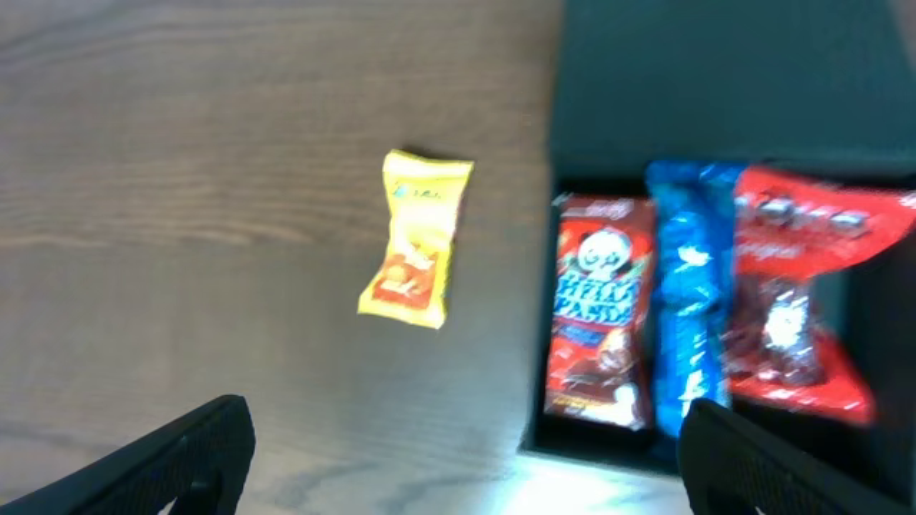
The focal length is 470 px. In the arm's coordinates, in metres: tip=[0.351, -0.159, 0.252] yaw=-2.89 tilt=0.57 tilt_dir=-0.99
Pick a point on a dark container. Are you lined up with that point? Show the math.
Dark container: at (770, 83)
Spot straight below the gripper: (529, 329)
Offset right in the picture ≈ 0.137 m
Offset up in the picture ≈ 0.144 m
Picture right, in the arm's axes = (cos(yaw), sin(yaw)) = (cos(-2.89), sin(-2.89)) = (-0.969, -0.249)
Picture up, in the arm's axes = (-sin(yaw), cos(yaw)) = (0.249, -0.969)
Move = offset right × picture right + offset up × picture up = 0.137 × (-0.969, -0.249) + 0.144 × (0.249, -0.969) = (-0.097, -0.174) m
Target = tip + move = (0.351, -0.159) + (-0.097, -0.174) = (0.254, -0.333) m
Distance to move = √((-0.097)² + (-0.174)²) = 0.199 m
Lined up (within 0.02 m)? 0.199 ≥ 0.02, so no
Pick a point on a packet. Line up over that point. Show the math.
Packet: at (402, 295)
Spot straight below the gripper: (529, 329)
Offset right in the picture ≈ -0.094 m
Offset up in the picture ≈ 0.024 m
Picture right, in the arm's axes = (cos(yaw), sin(yaw)) = (cos(-2.89), sin(-2.89)) = (-0.969, -0.249)
Picture up, in the arm's axes = (-sin(yaw), cos(yaw)) = (0.249, -0.969)
Move = offset right × picture right + offset up × picture up = -0.094 × (-0.969, -0.249) + 0.024 × (0.249, -0.969) = (0.097, 0.000) m
Target = tip + move = (0.351, -0.159) + (0.097, 0.000) = (0.448, -0.159) m
Distance to move = √(0.097² + 0.000²) = 0.097 m
Lined up before the move (within 0.02 m)? 0.097 ≥ 0.02, so no
